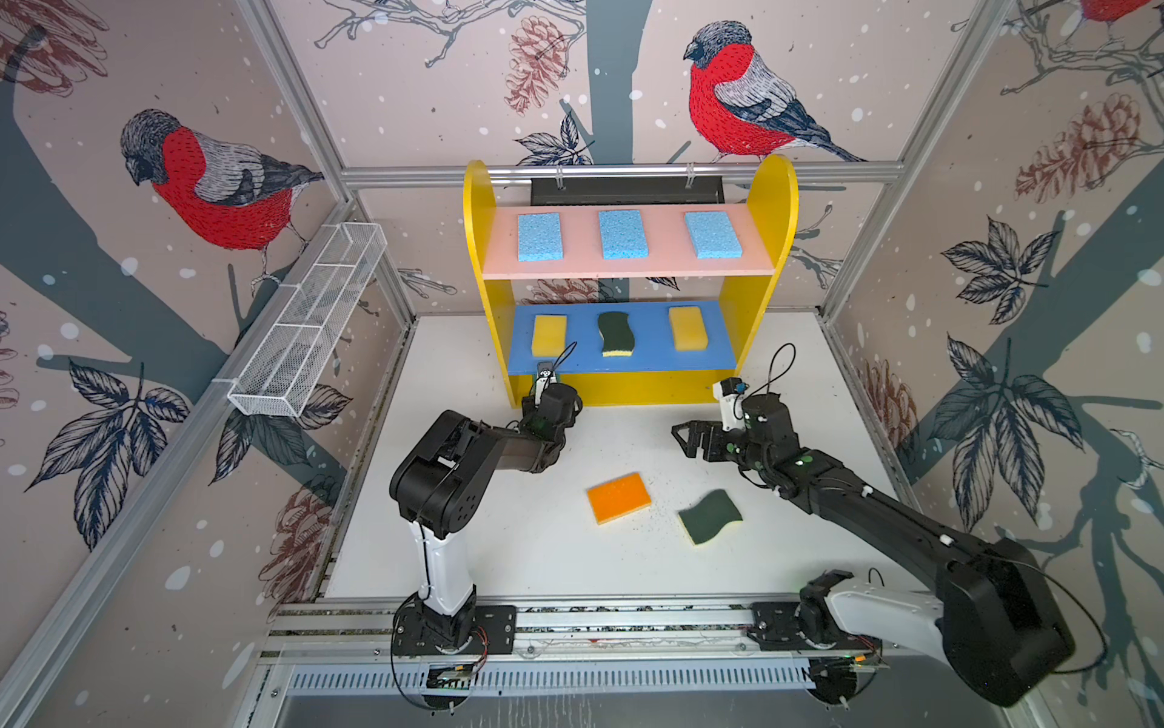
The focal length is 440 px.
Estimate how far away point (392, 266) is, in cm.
114.5
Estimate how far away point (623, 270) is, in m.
0.734
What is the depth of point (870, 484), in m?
0.561
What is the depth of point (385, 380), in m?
1.155
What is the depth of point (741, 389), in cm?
75.9
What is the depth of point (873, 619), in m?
0.568
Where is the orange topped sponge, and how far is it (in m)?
(612, 500), 0.880 m
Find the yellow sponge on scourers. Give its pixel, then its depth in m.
(689, 330), 0.975 m
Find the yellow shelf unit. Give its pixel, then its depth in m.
(597, 353), 0.954 m
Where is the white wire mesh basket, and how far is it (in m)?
(337, 283), 0.864 m
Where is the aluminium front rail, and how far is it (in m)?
(339, 630), 0.762 m
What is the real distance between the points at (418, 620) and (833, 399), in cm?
97.8
